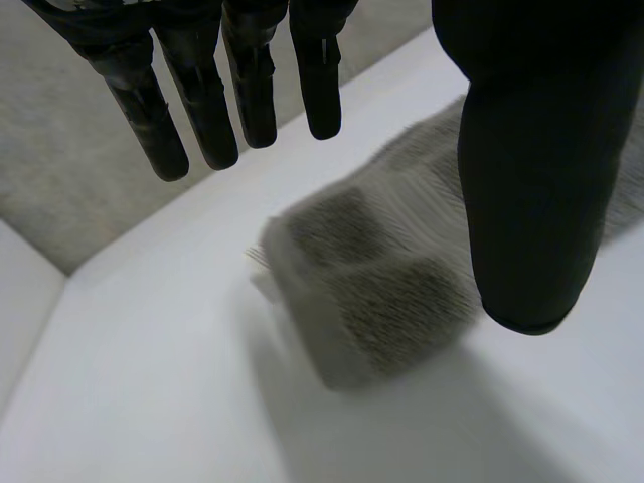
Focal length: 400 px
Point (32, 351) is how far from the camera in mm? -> 427 mm
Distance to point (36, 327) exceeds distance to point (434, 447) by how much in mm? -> 318 mm
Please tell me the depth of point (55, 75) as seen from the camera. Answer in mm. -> 518 mm
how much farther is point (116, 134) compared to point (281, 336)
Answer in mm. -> 336 mm
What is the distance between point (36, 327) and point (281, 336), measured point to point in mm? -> 391 mm
